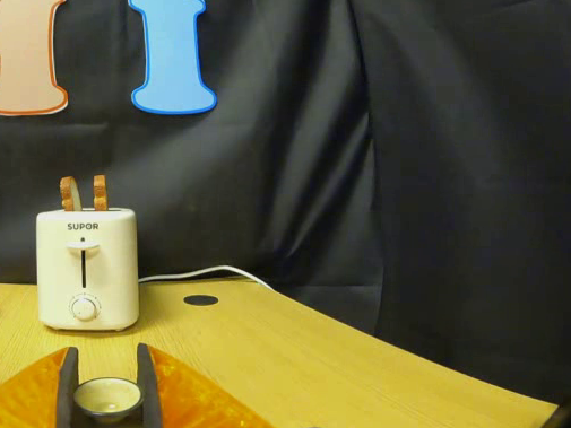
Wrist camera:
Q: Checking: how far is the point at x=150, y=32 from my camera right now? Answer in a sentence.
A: The point at x=150, y=32 has a depth from the camera of 604 mm.
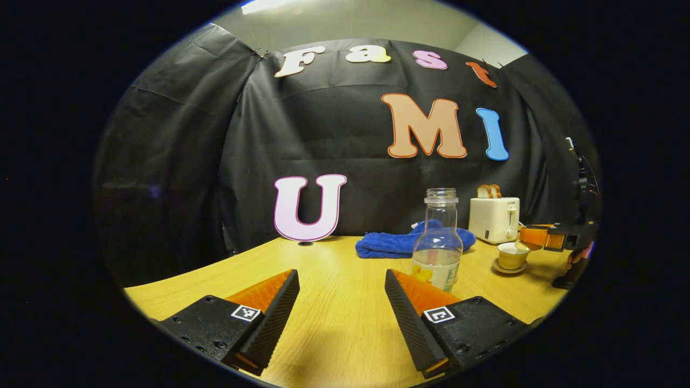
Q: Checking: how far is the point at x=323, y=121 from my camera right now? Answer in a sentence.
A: The point at x=323, y=121 has a depth from the camera of 611 mm.
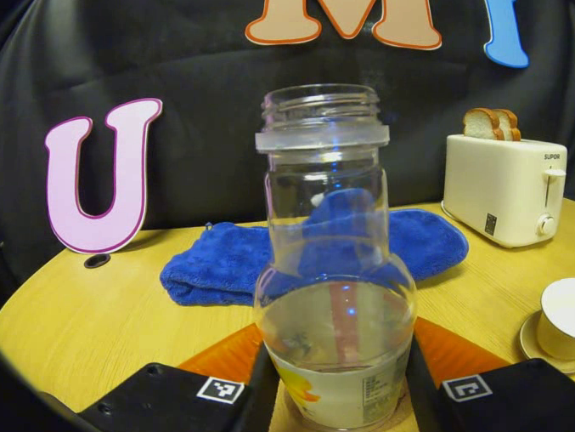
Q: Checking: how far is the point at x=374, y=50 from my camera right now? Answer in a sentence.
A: The point at x=374, y=50 has a depth from the camera of 360 mm.
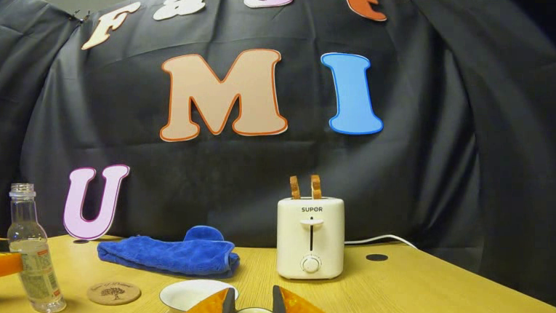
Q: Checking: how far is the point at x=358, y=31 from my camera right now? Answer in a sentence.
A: The point at x=358, y=31 has a depth from the camera of 736 mm.
